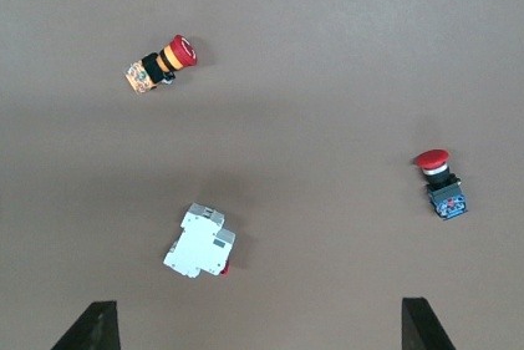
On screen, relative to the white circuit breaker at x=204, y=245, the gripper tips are lower.
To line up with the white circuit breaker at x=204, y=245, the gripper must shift left.
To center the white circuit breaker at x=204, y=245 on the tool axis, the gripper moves 8.8 centimetres left and 11.9 centimetres down.
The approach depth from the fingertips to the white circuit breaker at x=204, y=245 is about 39.2 centimetres.
